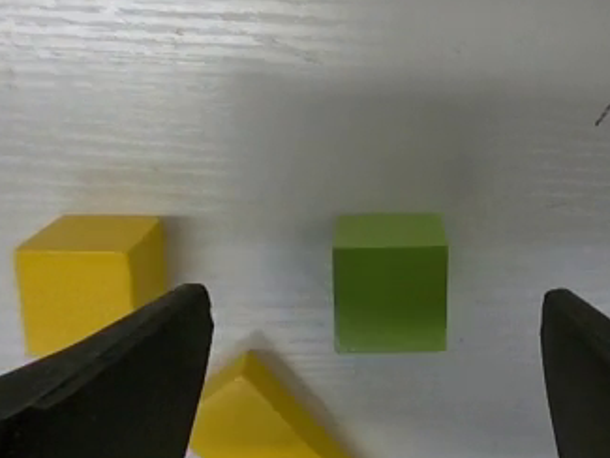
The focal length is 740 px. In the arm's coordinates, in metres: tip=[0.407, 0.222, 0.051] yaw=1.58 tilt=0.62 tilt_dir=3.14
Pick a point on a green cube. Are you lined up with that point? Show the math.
Green cube: at (391, 254)
Where the gripper would land if lowered vertically: (374, 288)
Offset right in the picture ≈ 0.003 m
Offset up in the picture ≈ 0.007 m
Picture right, in the arm's axes = (cos(yaw), sin(yaw)) = (cos(1.58), sin(1.58)) = (-0.009, 1.000)
Picture up, in the arm's axes = (-sin(yaw), cos(yaw)) = (-1.000, -0.009)
Move = offset right · picture right + offset up · picture up = 0.003 · (-0.009, 1.000) + 0.007 · (-1.000, -0.009) = (-0.007, 0.003) m
New position = tip + move = (0.407, 0.222) + (-0.007, 0.003) = (0.400, 0.225) m
Length of the move = √((-0.007)² + 0.003²) = 0.008 m
Lined up (within 0.02 m)? 0.008 < 0.02, so yes
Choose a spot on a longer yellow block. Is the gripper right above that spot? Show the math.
Longer yellow block: at (258, 436)
Where the gripper would land if lowered vertically: (374, 288)
Offset right in the picture ≈ -0.030 m
Offset up in the picture ≈ -0.045 m
Picture right, in the arm's axes = (cos(yaw), sin(yaw)) = (cos(1.58), sin(1.58)) = (-0.009, 1.000)
Picture up, in the arm's axes = (-sin(yaw), cos(yaw)) = (-1.000, -0.009)
Move = offset right · picture right + offset up · picture up = -0.030 · (-0.009, 1.000) + (-0.045) · (-1.000, -0.009) = (0.045, -0.030) m
New position = tip + move = (0.407, 0.222) + (0.045, -0.030) = (0.452, 0.192) m
Length of the move = √(0.045² + (-0.030)²) = 0.054 m
Lined up (within 0.02 m)? 0.054 ≥ 0.02, so no
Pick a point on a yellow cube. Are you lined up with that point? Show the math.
Yellow cube: at (91, 271)
Where the gripper would land if lowered vertically: (374, 288)
Offset right in the picture ≈ -0.060 m
Offset up in the picture ≈ 0.005 m
Picture right, in the arm's axes = (cos(yaw), sin(yaw)) = (cos(1.58), sin(1.58)) = (-0.009, 1.000)
Picture up, in the arm's axes = (-sin(yaw), cos(yaw)) = (-1.000, -0.009)
Move = offset right · picture right + offset up · picture up = -0.060 · (-0.009, 1.000) + 0.005 · (-1.000, -0.009) = (-0.004, -0.060) m
New position = tip + move = (0.407, 0.222) + (-0.004, -0.060) = (0.403, 0.162) m
Length of the move = √((-0.004)² + (-0.060)²) = 0.060 m
Lined up (within 0.02 m)? 0.060 ≥ 0.02, so no
